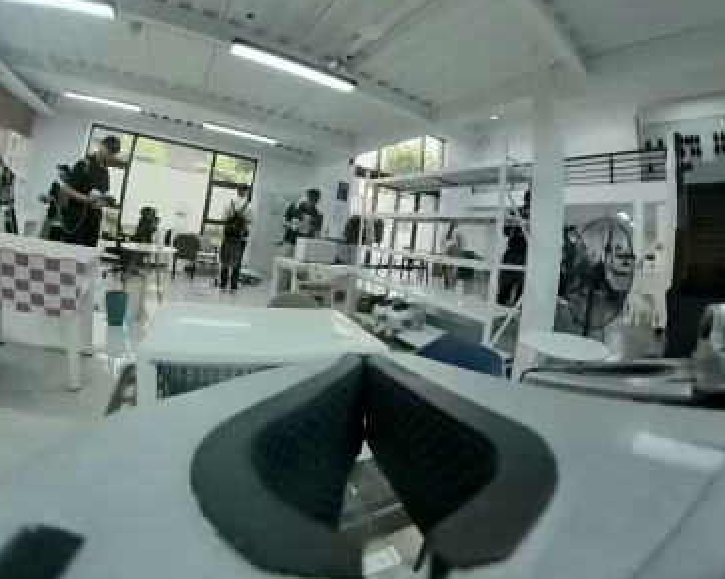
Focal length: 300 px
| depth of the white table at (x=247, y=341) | 50.6 centimetres |
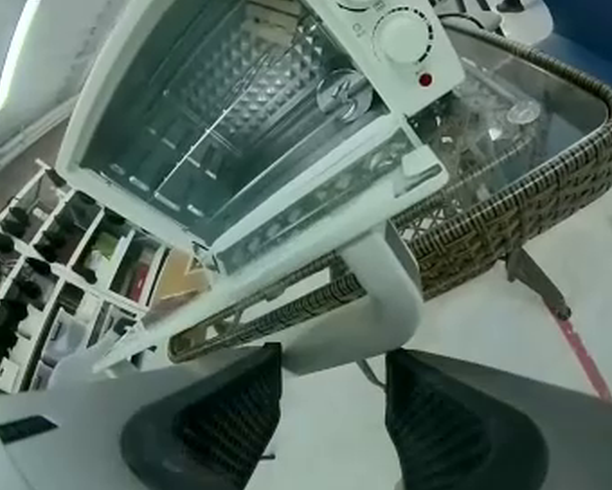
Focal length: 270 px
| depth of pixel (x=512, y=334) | 57.7 centimetres |
